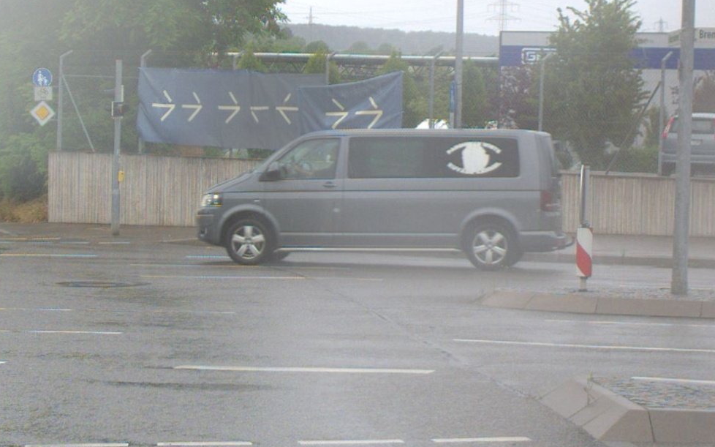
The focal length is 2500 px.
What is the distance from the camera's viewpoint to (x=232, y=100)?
49.6m

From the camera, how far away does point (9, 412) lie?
47.8ft

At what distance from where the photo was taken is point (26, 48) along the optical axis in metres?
60.3

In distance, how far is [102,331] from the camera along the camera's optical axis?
21243 mm

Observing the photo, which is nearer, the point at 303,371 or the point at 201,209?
the point at 303,371

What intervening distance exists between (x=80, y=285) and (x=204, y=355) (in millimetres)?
10118

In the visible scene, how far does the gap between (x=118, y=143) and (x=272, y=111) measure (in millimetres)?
6539

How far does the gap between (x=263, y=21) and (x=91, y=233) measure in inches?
359

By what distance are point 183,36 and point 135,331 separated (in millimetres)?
32471

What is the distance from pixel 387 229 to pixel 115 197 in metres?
17.6

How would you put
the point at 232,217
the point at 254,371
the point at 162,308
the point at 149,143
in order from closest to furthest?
1. the point at 254,371
2. the point at 162,308
3. the point at 232,217
4. the point at 149,143

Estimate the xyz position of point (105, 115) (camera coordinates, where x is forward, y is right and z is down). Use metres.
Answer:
(54.48, -5.49, -2.33)

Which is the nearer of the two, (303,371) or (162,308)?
(303,371)

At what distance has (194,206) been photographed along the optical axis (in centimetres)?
5020

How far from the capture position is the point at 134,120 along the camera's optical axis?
5464 cm

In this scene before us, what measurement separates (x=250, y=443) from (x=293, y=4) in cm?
4284

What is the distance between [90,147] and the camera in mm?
54605

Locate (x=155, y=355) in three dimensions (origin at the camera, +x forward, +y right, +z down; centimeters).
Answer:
(1883, -152, 99)

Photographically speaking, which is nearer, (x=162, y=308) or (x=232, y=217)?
(x=162, y=308)

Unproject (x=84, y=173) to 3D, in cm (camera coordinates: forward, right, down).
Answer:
(5226, -571, -103)

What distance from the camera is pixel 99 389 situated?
16078 millimetres

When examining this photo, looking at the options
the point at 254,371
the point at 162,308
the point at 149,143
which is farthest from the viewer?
the point at 149,143

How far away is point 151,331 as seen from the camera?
70.1 ft
